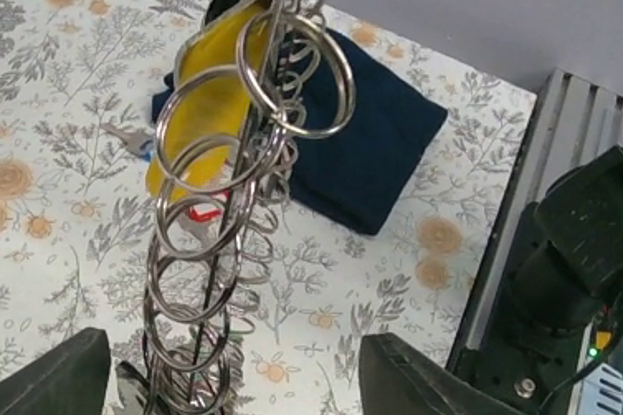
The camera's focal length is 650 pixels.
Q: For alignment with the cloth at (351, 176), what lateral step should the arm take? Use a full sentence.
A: In the left-right direction, the cloth at (351, 176) is displaced from the claw by 90 mm right.
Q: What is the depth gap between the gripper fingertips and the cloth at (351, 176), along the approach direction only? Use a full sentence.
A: Measured along the approach axis, the fingertips are short of the cloth at (351, 176) by 316 mm.
